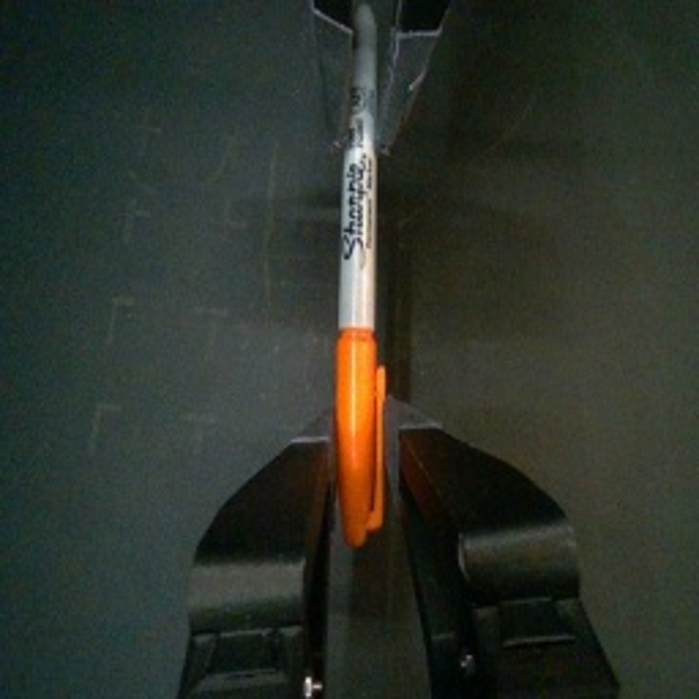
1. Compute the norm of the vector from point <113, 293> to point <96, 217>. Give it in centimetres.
approximately 3.2 centimetres
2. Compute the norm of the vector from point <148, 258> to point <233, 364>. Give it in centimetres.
approximately 5.8 centimetres
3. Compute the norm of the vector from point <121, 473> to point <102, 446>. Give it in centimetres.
approximately 1.3 centimetres
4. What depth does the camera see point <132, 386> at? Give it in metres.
approximately 0.188 metres
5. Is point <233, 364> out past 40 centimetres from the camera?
no
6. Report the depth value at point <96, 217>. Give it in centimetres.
approximately 20.4 centimetres
